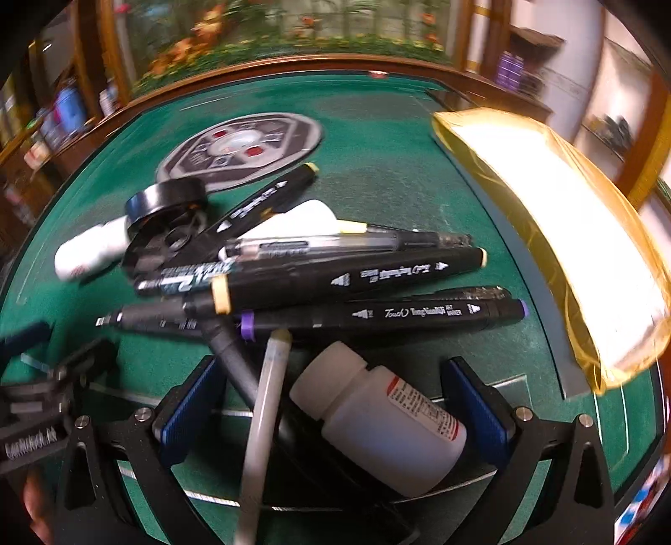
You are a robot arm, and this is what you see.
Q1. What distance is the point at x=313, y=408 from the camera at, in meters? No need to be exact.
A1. Around 0.08 m.

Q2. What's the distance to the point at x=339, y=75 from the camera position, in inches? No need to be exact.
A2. I'd say 18 in.

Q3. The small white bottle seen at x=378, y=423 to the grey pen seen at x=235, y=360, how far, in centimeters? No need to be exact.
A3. It's about 6 cm.

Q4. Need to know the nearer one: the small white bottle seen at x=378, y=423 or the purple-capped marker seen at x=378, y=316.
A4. It looks like the small white bottle is nearer.

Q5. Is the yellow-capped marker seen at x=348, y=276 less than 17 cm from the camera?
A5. yes

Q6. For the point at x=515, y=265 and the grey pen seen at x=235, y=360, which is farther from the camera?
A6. The point at x=515, y=265 is deeper.

